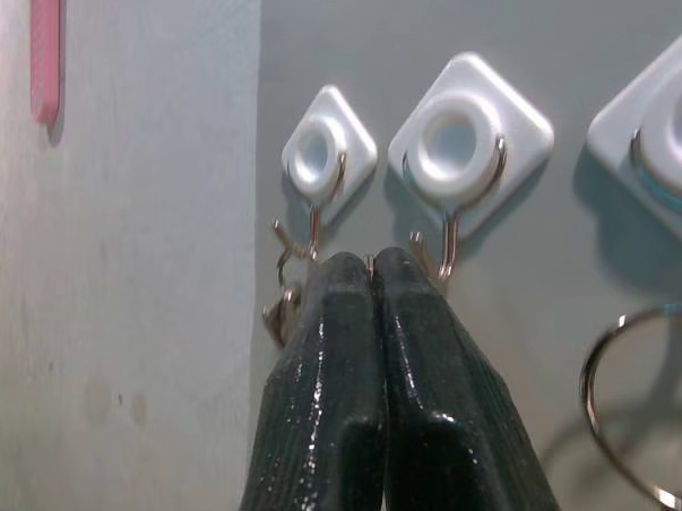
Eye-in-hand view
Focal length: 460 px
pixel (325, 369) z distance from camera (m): 0.062
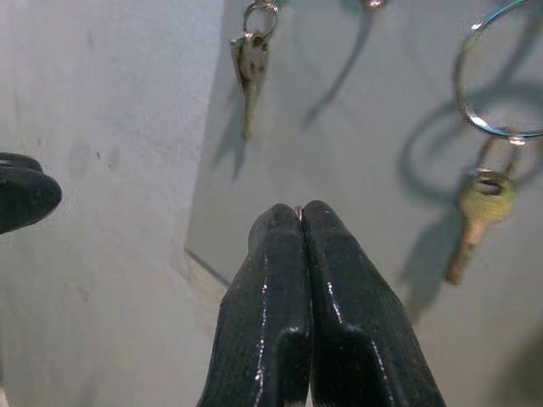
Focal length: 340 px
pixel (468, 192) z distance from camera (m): 0.117
